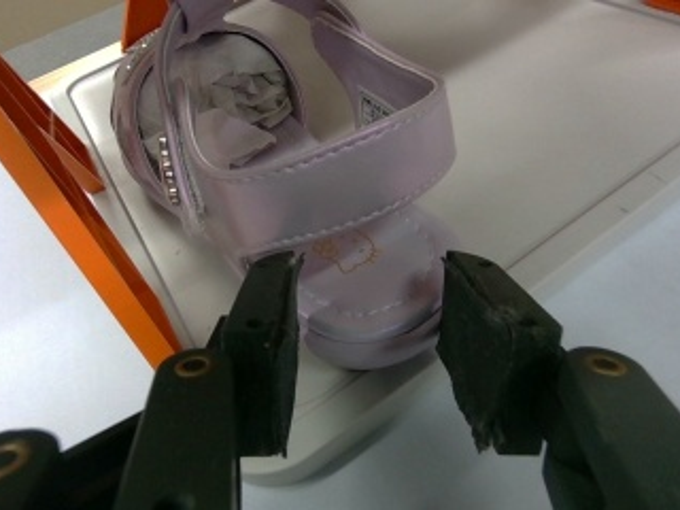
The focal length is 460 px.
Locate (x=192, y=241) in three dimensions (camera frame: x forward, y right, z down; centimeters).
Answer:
(16.5, -5.3, -0.5)

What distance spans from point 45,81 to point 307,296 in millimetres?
297

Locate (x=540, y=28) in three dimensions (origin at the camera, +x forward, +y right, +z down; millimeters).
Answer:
(209, 91, -103)

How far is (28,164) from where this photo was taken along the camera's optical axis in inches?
4.07

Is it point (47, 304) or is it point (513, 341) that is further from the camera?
point (47, 304)

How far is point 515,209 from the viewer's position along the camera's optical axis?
0.15m

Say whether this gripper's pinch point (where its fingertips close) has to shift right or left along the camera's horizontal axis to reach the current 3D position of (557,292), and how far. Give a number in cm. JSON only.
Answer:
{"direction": "right", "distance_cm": 5.7}

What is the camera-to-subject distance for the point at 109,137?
218mm

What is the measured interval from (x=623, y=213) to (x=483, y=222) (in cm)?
4.1

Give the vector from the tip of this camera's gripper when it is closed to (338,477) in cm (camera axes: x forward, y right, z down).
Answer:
(0.3, -0.8, 4.9)

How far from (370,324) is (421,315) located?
0.01 m

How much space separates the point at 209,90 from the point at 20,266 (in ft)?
0.36

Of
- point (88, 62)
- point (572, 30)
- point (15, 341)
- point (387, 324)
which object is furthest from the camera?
point (88, 62)

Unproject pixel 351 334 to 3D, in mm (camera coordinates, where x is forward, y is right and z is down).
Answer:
(97, 2, 17)

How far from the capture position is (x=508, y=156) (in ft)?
0.54

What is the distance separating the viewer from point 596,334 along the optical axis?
0.13 metres

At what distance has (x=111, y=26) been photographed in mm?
1397

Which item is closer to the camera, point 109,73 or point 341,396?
point 341,396

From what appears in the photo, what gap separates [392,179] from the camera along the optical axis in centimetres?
8.2

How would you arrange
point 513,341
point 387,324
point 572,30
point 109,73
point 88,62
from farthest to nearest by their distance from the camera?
point 88,62 > point 109,73 > point 572,30 > point 387,324 > point 513,341

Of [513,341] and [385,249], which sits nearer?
[513,341]

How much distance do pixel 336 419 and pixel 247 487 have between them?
0.03 meters

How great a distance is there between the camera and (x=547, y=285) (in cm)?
13.4

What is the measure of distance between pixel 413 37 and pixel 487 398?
0.20m

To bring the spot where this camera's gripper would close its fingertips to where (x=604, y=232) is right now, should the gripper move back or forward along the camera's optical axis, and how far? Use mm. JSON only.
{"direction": "forward", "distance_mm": 24}

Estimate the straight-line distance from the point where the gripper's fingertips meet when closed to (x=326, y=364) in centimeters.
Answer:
2.3

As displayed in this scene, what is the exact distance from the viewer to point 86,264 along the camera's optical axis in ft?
0.36
